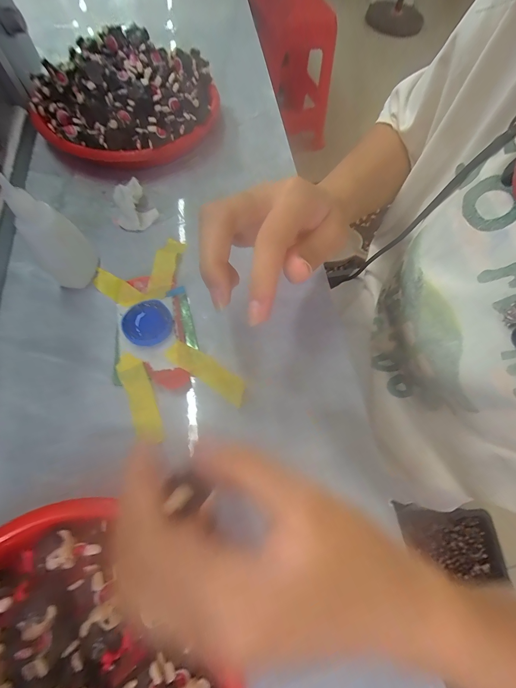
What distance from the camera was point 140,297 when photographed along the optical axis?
0.24 m

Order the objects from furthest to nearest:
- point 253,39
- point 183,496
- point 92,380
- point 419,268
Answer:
point 253,39, point 419,268, point 92,380, point 183,496

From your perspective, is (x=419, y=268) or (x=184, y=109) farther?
(x=184, y=109)

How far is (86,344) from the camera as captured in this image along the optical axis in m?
0.23

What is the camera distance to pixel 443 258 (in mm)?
230

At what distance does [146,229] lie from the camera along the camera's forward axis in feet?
0.92

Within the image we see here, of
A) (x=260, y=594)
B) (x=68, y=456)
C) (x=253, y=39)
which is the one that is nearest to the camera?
(x=260, y=594)

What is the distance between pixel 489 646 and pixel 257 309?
7.09 inches

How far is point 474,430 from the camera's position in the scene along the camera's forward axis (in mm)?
240

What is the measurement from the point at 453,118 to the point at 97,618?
400 mm

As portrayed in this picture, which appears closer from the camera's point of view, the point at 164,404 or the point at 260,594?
the point at 260,594

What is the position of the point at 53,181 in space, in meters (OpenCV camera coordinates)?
(-0.214, -0.170, 0.298)

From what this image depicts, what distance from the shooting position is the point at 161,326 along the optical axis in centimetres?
23.1

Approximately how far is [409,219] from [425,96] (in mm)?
106

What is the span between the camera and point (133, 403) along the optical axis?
216mm

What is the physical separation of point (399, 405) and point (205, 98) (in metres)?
0.40

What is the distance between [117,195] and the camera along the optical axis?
0.28m

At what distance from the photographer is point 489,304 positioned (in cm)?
20.8

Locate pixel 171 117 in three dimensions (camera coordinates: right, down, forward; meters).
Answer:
(-0.088, -0.231, 0.290)

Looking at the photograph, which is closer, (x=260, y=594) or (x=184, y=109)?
(x=260, y=594)

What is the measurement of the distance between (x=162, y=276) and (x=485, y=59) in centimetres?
27.7

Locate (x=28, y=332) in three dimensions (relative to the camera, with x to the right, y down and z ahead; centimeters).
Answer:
(-19.0, -1.0, 23.6)

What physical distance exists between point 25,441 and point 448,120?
1.298 feet
